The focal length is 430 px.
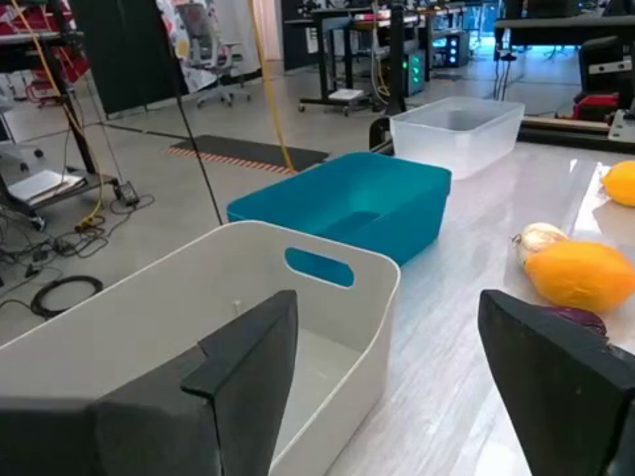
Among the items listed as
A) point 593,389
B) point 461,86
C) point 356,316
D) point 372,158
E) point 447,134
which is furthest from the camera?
point 461,86

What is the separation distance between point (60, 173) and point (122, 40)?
2.403 m

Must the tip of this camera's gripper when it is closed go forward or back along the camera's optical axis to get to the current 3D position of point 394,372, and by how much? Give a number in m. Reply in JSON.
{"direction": "forward", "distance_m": 0.169}

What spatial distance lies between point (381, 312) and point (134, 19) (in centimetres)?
536.4

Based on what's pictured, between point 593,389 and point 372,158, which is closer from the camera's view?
point 593,389

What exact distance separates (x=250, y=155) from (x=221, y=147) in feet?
1.318

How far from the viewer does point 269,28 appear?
5.132 meters

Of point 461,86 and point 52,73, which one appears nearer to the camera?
point 52,73

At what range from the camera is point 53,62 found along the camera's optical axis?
263.6cm

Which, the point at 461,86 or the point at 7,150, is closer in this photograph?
the point at 7,150

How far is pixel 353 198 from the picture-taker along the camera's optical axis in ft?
1.587

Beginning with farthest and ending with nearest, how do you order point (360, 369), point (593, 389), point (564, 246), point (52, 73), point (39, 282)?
point (52, 73)
point (39, 282)
point (564, 246)
point (360, 369)
point (593, 389)

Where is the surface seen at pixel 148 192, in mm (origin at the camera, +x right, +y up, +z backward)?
(-1136, 309, -3003)

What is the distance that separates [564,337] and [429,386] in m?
0.206

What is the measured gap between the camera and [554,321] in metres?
0.080

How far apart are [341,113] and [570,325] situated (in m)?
4.559

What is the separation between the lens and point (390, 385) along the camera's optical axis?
0.268m

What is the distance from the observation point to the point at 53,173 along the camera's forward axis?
295.8 cm

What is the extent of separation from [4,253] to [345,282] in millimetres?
2624

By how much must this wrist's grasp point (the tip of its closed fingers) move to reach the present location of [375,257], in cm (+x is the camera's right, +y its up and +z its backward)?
(1.5, 0.9, -14.1)

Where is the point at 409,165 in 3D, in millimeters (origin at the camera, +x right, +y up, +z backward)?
(94, 73, -430)

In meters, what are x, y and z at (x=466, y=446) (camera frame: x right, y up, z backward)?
(0.081, -0.113, -0.225)

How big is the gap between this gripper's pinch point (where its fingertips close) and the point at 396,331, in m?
0.213

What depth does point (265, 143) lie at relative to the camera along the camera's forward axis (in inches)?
147.71

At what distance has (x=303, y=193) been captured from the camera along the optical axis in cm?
43.9

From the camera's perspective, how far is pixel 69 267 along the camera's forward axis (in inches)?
87.14

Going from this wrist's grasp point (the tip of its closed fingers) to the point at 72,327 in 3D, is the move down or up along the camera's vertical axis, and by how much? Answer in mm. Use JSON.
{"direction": "down", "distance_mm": 27}
